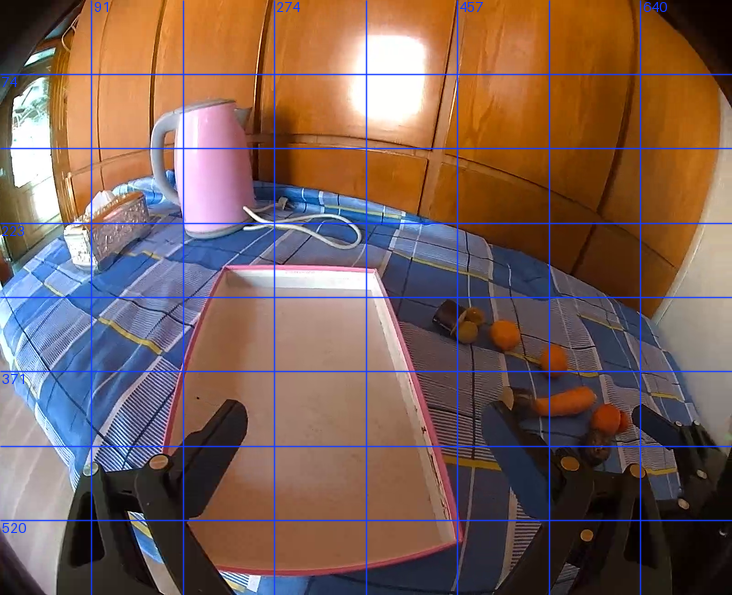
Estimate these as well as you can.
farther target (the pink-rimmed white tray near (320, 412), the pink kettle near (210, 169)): the pink kettle
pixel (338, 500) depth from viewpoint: 6.4 inches
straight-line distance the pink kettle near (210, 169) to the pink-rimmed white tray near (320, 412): 15.9 inches
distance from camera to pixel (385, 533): 5.8 inches
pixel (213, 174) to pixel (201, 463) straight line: 17.7 inches
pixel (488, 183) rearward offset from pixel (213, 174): 4.1 inches
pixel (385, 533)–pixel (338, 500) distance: 1.6 inches
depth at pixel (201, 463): 2.6 inches
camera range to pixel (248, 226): 18.2 inches
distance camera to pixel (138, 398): 7.3 inches
